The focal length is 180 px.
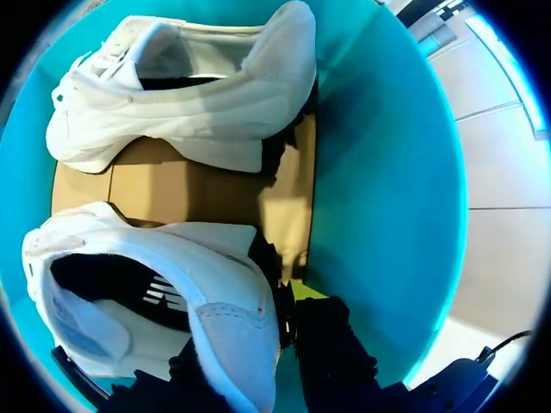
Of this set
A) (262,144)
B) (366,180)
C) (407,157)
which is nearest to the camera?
(407,157)

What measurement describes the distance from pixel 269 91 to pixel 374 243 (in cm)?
9.0

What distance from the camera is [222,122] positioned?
88 mm

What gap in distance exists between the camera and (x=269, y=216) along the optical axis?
161 mm

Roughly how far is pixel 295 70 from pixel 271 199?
4.41 inches

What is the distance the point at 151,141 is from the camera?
140mm

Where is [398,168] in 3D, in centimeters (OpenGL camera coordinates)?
(5.9, 2.0, -7.0)

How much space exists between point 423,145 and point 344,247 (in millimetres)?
79

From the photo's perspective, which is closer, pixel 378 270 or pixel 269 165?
pixel 378 270

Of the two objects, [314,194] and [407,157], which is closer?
[407,157]

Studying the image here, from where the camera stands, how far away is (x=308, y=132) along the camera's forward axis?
0.17 metres

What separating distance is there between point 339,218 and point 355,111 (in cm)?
7.7

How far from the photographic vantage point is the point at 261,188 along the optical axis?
0.524ft

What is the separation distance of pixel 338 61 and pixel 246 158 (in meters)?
0.12

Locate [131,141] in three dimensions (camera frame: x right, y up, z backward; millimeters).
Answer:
(-145, 70, -133)

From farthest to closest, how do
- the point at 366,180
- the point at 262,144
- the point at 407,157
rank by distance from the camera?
the point at 262,144 → the point at 366,180 → the point at 407,157

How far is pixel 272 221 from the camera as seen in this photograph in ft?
0.53

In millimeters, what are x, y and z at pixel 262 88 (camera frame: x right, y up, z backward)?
(-5, 55, -68)

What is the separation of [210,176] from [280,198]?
0.214 feet

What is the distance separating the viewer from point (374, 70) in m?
0.08

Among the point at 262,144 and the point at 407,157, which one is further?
the point at 262,144

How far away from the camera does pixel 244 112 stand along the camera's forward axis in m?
0.08

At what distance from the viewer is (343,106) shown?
120 millimetres
